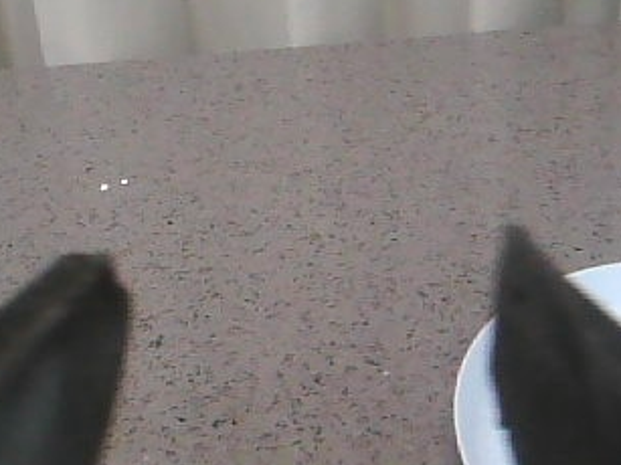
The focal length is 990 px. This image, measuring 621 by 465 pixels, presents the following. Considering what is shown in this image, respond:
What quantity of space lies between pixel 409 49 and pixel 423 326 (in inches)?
12.14

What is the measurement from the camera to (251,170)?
1.837 ft

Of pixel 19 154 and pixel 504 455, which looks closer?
pixel 504 455

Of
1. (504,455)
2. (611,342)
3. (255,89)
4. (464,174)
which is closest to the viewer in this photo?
(611,342)

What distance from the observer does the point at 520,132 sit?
0.573 metres

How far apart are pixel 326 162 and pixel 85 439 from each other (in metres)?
0.457

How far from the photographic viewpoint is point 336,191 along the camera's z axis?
53.3 centimetres

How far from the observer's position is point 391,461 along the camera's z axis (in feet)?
1.221

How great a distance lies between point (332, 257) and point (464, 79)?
21.4 centimetres

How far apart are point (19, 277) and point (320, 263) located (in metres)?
0.147

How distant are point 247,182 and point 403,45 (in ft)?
0.686

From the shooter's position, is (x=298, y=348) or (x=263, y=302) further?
(x=263, y=302)

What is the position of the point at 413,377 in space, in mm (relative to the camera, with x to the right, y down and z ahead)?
(41, 57, 407)

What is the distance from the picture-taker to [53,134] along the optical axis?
2.036 feet

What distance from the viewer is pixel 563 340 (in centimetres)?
9.9

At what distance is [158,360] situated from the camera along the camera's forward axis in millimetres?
428

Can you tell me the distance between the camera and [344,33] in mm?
718

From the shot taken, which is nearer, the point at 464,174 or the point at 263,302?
the point at 263,302

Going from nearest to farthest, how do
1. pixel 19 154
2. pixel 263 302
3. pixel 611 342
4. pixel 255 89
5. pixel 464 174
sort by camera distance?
pixel 611 342, pixel 263 302, pixel 464 174, pixel 19 154, pixel 255 89

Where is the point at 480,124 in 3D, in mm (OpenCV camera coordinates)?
(101, -64, 584)

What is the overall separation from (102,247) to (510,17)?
36.0 cm

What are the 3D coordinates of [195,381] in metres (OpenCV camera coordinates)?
(-0.047, 0.060, 0.417)

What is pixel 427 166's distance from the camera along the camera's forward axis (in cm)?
54.8
